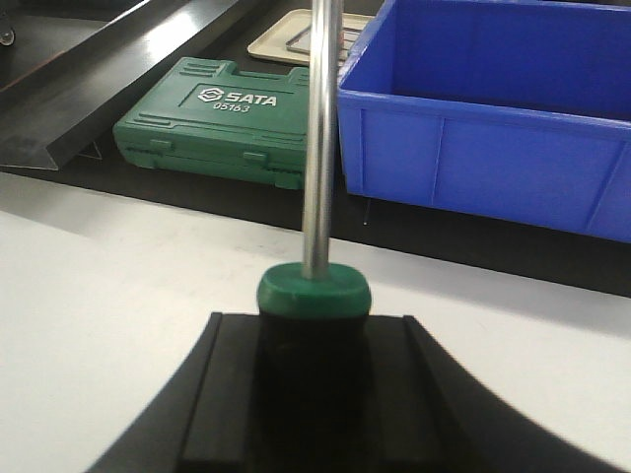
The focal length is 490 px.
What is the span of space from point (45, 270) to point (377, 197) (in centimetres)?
48.7

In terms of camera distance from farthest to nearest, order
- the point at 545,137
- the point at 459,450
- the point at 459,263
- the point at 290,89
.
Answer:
the point at 290,89 → the point at 459,263 → the point at 545,137 → the point at 459,450

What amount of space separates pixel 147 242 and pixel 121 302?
0.11 metres

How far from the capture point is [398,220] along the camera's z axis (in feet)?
2.29

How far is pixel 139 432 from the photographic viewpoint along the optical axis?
0.07 m

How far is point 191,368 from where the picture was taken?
0.09m

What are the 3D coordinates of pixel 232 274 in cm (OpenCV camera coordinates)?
(-11.5, 7.8, 67.8)

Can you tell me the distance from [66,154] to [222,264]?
0.968ft

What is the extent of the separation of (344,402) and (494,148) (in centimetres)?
54.3

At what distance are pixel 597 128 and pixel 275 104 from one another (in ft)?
1.50

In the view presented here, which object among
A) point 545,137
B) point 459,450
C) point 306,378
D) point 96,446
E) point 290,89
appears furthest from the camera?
point 290,89

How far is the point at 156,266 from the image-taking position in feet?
2.29

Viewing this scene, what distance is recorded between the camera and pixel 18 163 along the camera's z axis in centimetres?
76.7

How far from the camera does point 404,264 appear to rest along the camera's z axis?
26.45 inches

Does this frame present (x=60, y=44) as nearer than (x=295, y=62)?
No

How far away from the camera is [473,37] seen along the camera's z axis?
825 millimetres

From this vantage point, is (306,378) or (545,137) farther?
(545,137)

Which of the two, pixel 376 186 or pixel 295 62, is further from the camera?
pixel 295 62

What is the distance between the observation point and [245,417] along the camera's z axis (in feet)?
0.26

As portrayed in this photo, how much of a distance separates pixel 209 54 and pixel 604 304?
86.8 cm

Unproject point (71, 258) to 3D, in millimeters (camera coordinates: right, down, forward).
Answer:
(-356, 59, 720)

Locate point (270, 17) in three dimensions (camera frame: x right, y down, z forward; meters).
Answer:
(-0.111, -0.505, 1.233)

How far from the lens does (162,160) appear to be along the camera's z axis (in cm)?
77.9
